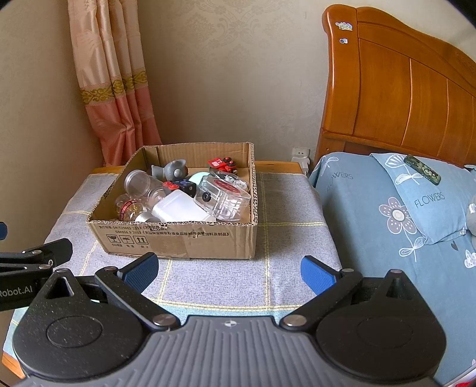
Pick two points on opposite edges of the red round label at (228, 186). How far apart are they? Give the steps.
Physical size ≈ 4.3 cm
Edge pixels: (214, 180), (239, 192)
Size in pixels = √((239 - 214)² + (192 - 180)²) = 28 px
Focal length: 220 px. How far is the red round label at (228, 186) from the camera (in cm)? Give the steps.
Distance from the camera = focal length × physical size / size in pixels = 220 × 4.3 / 28 = 33.8 cm
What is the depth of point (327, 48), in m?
0.683
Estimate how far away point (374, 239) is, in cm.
47.6
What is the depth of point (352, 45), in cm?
56.4
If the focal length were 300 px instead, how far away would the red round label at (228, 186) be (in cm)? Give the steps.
Distance from the camera = focal length × physical size / size in pixels = 300 × 4.3 / 28 = 46.1 cm
